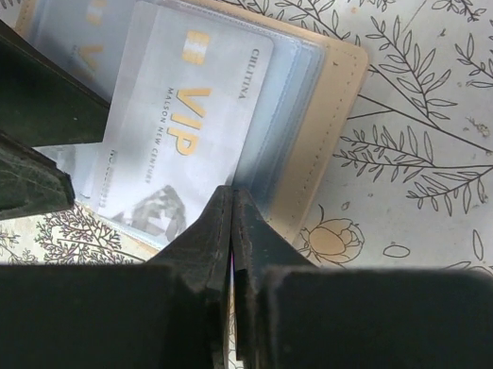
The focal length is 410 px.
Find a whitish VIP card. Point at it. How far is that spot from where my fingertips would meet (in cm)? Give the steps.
Where the fingertips would meet: at (233, 197), depth ≈ 14.9 cm
Whitish VIP card: at (177, 128), depth ≈ 15.4 cm
Forward = object depth − fingertip depth = 15.4 − 14.9 = 0.5 cm
Right of the fingertips ≈ -2.1 cm
Down from the fingertips ≈ -2.5 cm
Straight-line distance = √(forward² + right² + down²) = √(0.5² + (-2.1)² + (-2.5)²) = 3.3 cm
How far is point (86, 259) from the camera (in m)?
0.19
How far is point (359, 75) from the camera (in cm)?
14.0
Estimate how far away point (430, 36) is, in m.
0.13
